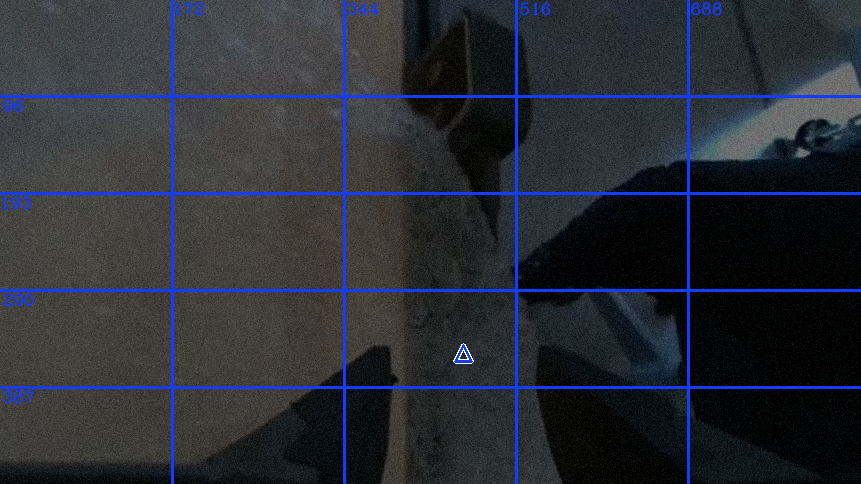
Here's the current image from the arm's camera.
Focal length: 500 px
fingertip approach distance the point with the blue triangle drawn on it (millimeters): 59
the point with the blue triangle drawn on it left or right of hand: right
